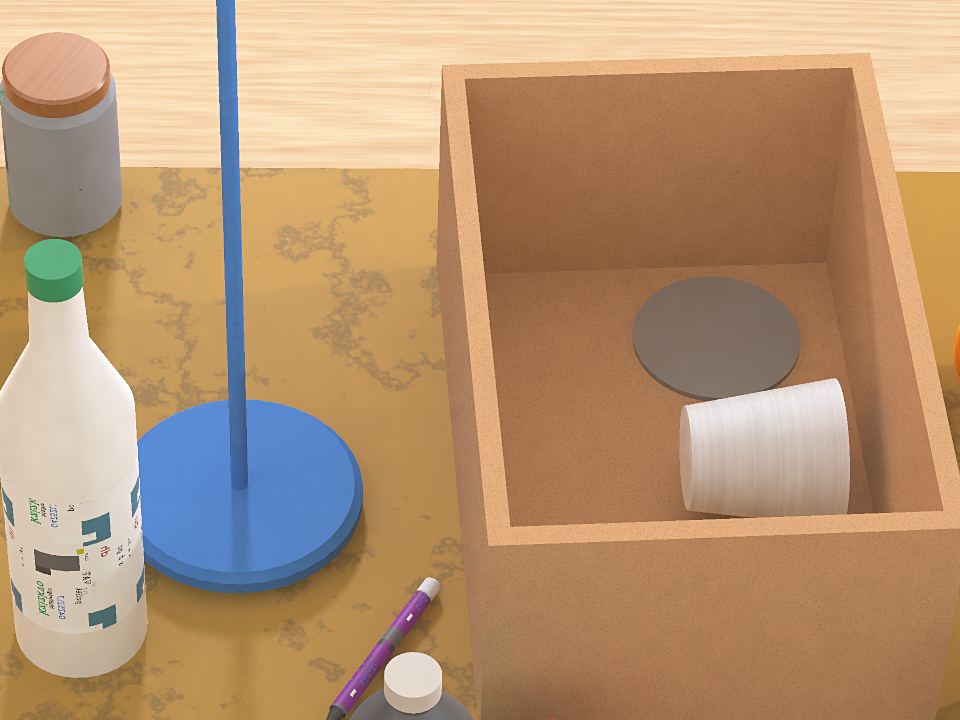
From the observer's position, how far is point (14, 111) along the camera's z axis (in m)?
2.334

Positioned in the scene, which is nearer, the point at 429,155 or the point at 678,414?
the point at 678,414

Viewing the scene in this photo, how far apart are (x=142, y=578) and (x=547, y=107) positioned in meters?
0.388

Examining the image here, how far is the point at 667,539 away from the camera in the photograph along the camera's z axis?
2.019 meters

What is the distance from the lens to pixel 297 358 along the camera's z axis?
2.336 meters

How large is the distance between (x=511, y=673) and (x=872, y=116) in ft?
1.365

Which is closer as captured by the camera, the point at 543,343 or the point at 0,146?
the point at 543,343

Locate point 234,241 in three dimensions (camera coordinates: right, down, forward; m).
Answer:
(-0.136, -0.066, 2.101)

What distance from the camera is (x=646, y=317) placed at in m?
2.359

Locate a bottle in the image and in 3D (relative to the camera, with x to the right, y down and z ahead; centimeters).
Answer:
(70, 484), at (-22.1, 6.7, 203.8)

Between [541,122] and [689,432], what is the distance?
0.224 meters

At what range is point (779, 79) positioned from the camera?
7.490 feet

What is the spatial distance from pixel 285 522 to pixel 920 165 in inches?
49.80

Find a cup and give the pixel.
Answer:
(767, 453)

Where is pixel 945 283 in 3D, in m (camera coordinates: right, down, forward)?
(0.295, -0.048, 2.396)

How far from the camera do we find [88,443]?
2024mm

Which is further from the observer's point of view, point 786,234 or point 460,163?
point 786,234

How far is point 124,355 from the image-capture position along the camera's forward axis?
2334mm

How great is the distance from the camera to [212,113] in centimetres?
337.0
